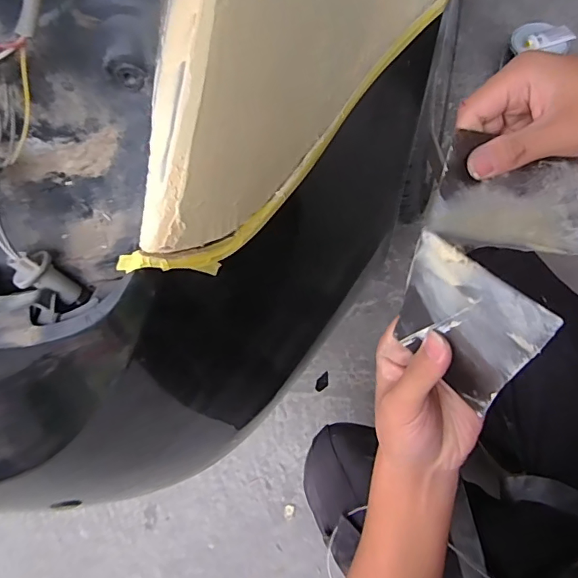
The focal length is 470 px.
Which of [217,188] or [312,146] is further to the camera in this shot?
[312,146]

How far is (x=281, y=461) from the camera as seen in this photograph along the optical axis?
3.087 feet

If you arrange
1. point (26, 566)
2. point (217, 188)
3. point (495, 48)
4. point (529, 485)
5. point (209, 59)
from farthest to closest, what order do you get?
1. point (495, 48)
2. point (26, 566)
3. point (529, 485)
4. point (217, 188)
5. point (209, 59)

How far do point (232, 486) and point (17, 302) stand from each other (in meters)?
0.705

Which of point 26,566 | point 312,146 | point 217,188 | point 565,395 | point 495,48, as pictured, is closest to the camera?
point 217,188

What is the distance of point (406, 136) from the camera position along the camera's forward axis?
1.859 ft

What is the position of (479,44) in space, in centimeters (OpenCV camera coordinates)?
(56.3, -72.2, 130.3)

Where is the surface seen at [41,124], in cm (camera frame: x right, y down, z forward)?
(-17.3, -11.7, 35.1)

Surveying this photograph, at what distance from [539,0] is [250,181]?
5.114 ft

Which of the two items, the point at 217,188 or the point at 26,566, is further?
the point at 26,566

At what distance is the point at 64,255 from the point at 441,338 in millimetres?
260

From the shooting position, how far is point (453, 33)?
1.006 meters

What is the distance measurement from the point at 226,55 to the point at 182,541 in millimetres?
875

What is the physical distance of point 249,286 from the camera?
55.8 cm

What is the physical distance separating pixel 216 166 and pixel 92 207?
105 mm

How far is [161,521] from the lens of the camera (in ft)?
3.047

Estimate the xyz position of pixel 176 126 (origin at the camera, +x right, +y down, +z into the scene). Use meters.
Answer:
(-0.066, -0.097, 0.287)

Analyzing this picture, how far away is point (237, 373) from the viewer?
0.549 m

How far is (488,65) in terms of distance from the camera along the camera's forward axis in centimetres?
129.4

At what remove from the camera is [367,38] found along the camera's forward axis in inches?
17.04

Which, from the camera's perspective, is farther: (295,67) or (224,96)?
(295,67)

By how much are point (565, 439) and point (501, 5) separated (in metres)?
1.449

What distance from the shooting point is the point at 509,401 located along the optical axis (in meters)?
0.546
